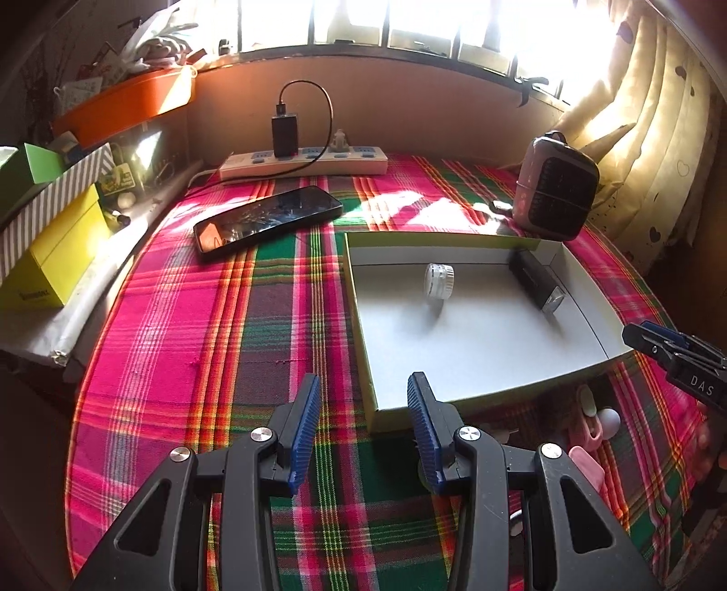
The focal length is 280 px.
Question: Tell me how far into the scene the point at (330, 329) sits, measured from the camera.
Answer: approximately 19.8 cm

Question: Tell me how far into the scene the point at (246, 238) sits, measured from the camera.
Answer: approximately 24.9 cm

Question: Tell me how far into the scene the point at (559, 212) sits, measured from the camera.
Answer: approximately 28.5 cm

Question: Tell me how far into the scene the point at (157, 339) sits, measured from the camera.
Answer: approximately 17.8 cm

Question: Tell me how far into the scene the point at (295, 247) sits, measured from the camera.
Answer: approximately 25.7 cm

